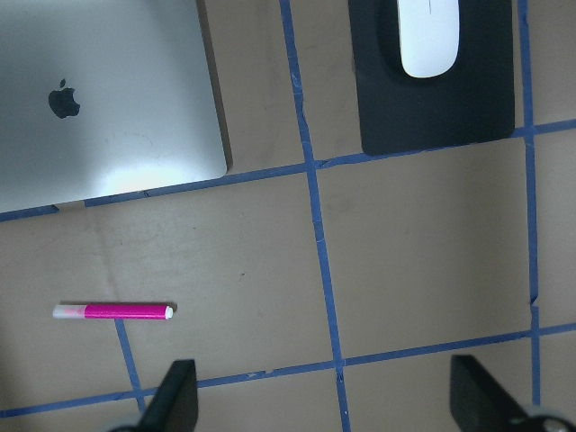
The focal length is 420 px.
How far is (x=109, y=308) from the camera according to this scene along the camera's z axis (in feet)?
1.573

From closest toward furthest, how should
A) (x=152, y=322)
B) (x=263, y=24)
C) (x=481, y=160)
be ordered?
(x=263, y=24) → (x=481, y=160) → (x=152, y=322)

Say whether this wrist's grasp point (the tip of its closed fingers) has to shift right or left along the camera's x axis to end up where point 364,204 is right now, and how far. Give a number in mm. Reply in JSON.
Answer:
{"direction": "right", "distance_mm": 70}

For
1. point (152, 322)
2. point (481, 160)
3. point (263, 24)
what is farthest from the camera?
point (152, 322)

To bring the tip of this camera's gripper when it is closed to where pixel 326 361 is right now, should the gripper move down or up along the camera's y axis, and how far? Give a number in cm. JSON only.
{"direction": "down", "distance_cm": 11.7}

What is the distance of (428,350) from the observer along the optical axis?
502 mm

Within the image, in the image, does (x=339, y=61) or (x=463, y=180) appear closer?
(x=339, y=61)

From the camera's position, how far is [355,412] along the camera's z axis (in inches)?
20.43

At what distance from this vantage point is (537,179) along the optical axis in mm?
458

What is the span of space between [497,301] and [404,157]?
206 mm

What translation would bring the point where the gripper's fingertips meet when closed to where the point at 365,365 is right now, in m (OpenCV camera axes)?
(0.080, 0.123, 0.345)

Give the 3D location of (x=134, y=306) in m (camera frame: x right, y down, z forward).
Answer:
(-0.178, 0.104, 0.480)

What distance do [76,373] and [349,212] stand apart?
0.380 metres

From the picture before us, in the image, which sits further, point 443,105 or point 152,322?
point 152,322

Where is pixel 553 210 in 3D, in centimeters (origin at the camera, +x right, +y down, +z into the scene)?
(29.5, -0.7, 46.6)

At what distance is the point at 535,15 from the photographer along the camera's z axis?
0.422 metres

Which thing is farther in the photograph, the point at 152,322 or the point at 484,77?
the point at 152,322

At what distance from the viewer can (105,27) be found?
0.413 meters

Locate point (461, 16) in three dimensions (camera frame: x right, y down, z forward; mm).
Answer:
(173, -202, 422)

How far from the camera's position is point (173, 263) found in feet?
1.557

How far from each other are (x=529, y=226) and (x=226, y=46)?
0.384 metres

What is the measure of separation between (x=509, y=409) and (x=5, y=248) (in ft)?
1.711

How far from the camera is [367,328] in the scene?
0.495 meters

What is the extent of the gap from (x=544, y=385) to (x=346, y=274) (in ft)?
0.950

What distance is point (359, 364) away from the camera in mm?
505

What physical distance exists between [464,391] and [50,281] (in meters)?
0.477

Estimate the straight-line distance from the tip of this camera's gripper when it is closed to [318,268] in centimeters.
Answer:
31.8
